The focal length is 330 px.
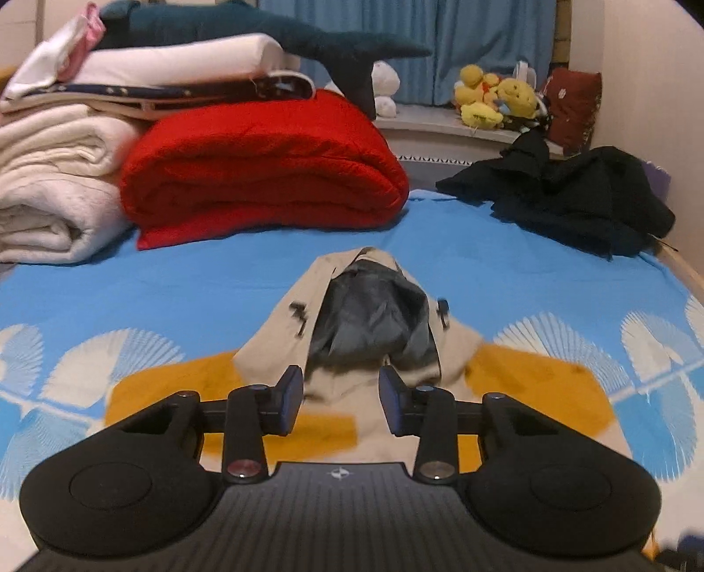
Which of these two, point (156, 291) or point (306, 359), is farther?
point (156, 291)

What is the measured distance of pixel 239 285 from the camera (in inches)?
19.74

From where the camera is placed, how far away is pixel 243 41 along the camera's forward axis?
0.472 meters

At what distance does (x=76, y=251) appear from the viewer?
52.2 centimetres

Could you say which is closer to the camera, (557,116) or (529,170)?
(529,170)

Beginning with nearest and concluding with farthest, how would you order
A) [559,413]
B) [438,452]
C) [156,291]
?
[438,452] → [559,413] → [156,291]

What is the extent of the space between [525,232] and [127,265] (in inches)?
33.87

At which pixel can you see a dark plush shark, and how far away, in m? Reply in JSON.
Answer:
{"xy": [273, 31], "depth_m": 0.534}

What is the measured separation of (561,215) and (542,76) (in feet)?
4.322

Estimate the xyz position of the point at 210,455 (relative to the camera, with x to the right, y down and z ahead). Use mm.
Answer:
(-121, 146, 254)

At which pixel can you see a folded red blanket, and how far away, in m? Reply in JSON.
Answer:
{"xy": [263, 167], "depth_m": 0.519}

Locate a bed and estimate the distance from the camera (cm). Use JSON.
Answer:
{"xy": [505, 263], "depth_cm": 55.9}

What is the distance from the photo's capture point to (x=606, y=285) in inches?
20.13

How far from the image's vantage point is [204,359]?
363mm

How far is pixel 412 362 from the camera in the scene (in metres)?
0.329

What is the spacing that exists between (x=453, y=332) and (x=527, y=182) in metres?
0.635

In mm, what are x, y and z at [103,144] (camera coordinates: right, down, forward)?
(-499, -312, 488)

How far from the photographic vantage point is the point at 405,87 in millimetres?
1440

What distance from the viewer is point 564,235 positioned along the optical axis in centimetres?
63.3

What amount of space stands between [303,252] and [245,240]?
127 mm
